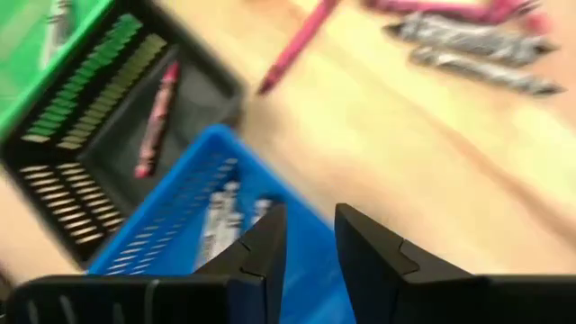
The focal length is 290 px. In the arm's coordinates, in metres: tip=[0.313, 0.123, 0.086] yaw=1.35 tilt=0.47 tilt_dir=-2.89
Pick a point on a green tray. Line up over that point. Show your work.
Green tray: pixel (29, 40)
Where the gripper would land: (333, 198)
Gap right in the image ~ -0.266 m
Gap up in the image ~ 0.137 m
Image right, in the arm's axes = (cos(yaw), sin(yaw)) = (cos(1.35), sin(1.35)) = (0.219, 0.976)
Image up, in the arm's axes = (-sin(yaw), cos(yaw)) = (-0.976, 0.219)
Move = gap right * image right + gap up * image up = -0.266 * (0.219, 0.976) + 0.137 * (-0.976, 0.219) = (-0.192, -0.230) m
Target = tip + move = (0.313, 0.123) + (-0.192, -0.230) = (0.121, -0.107) m
Distance to move = sqrt((-0.192)**2 + (-0.230)**2) = 0.300 m
Already lined up (within 0.02 m)? 0.300 >= 0.02, so no
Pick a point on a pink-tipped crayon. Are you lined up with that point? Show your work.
Pink-tipped crayon: pixel (157, 120)
Where the gripper would land: (333, 198)
Gap right in the image ~ -0.134 m
Gap up in the image ~ 0.059 m
Image right, in the arm's axes = (cos(yaw), sin(yaw)) = (cos(1.35), sin(1.35)) = (0.219, 0.976)
Image up, in the arm's axes = (-sin(yaw), cos(yaw)) = (-0.976, 0.219)
Move = gap right * image right + gap up * image up = -0.134 * (0.219, 0.976) + 0.059 * (-0.976, 0.219) = (-0.087, -0.118) m
Target = tip + move = (0.313, 0.123) + (-0.087, -0.118) = (0.226, 0.005) m
Distance to move = sqrt((-0.087)**2 + (-0.118)**2) = 0.147 m
Lined up (within 0.02 m)? 0.147 >= 0.02, so no
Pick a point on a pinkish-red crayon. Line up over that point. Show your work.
Pinkish-red crayon: pixel (312, 23)
Where the gripper would land: (333, 198)
Gap right in the image ~ -0.014 m
Gap up in the image ~ 0.125 m
Image right, in the arm's axes = (cos(yaw), sin(yaw)) = (cos(1.35), sin(1.35)) = (0.219, 0.976)
Image up, in the arm's axes = (-sin(yaw), cos(yaw)) = (-0.976, 0.219)
Move = gap right * image right + gap up * image up = -0.014 * (0.219, 0.976) + 0.125 * (-0.976, 0.219) = (-0.125, 0.014) m
Target = tip + move = (0.313, 0.123) + (-0.125, 0.014) = (0.188, 0.137) m
Distance to move = sqrt((-0.125)**2 + 0.014**2) = 0.126 m
Already lined up (within 0.02 m)? 0.126 >= 0.02, so no
